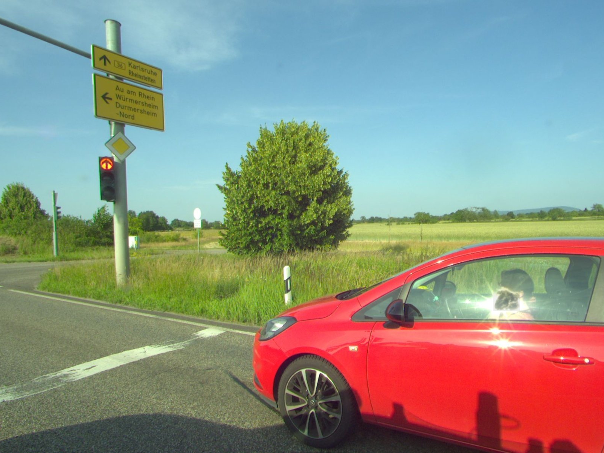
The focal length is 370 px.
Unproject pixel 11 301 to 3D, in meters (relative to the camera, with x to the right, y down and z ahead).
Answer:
(-6.76, 1.67, 8.79)

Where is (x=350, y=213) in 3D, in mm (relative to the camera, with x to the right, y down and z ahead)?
(2540, -666, 19251)

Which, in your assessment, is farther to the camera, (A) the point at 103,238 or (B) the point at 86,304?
(A) the point at 103,238

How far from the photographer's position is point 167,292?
898 centimetres

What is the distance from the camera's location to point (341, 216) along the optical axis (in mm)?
18614

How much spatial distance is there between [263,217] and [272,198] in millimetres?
1077

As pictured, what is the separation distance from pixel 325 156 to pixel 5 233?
2548 cm

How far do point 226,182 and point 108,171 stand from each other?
9253 mm

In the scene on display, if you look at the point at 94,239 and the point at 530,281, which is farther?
the point at 94,239

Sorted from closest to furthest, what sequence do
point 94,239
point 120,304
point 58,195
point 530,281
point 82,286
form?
point 530,281, point 120,304, point 82,286, point 58,195, point 94,239

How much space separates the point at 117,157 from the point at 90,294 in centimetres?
351

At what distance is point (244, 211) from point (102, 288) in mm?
8855

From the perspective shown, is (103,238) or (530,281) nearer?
(530,281)

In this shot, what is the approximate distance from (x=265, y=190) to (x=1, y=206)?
3606 cm

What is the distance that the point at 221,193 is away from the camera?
1850 centimetres

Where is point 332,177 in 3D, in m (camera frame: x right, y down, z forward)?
(1.48, -2.30, 18.18)

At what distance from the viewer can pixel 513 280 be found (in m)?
2.35

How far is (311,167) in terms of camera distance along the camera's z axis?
17912mm

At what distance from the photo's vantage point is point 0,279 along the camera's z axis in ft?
43.3

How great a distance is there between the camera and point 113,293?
9.07 meters

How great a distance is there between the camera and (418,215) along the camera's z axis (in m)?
39.4

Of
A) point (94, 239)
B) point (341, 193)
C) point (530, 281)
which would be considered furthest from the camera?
point (94, 239)

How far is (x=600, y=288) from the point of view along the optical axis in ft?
6.36
